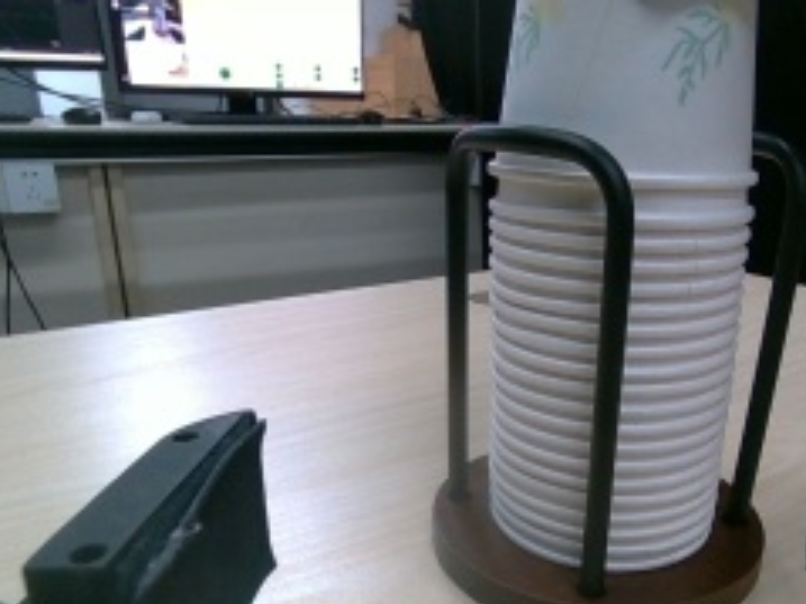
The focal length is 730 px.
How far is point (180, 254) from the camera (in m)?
1.560
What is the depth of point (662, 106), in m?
0.169
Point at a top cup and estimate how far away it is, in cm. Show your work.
Position in the image: (628, 69)
Endpoints: (507, 89), (753, 89)
Size in the image = 753 - 507 = 246 px
Physical size: about 6.1 cm
Distance from the camera = focal length * physical size / size in the image = 730 * 6.1 / 246 = 18.1 cm
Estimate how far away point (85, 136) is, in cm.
134.3
